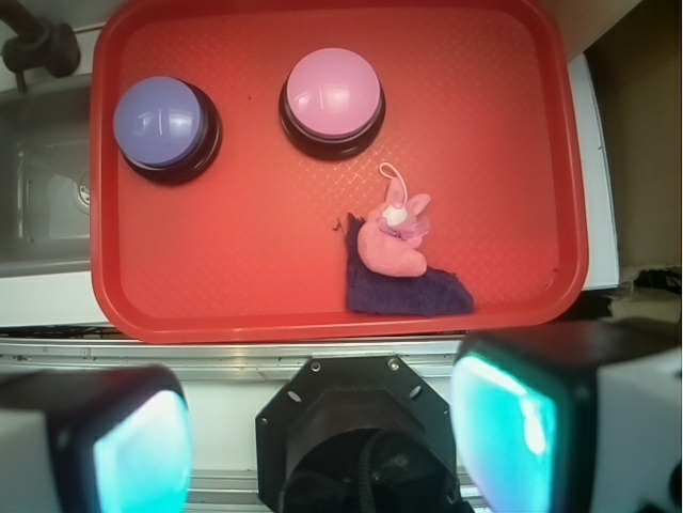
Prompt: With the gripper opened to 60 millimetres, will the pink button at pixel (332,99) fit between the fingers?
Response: No

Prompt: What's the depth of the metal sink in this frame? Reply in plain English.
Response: The camera sees the metal sink at a depth of 290 millimetres.

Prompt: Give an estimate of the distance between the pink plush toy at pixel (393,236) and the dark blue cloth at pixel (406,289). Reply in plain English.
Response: The direct distance between the pink plush toy and the dark blue cloth works out to 44 millimetres.

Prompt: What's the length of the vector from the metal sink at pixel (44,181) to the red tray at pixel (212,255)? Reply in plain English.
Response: The metal sink and the red tray sit about 166 millimetres from each other.

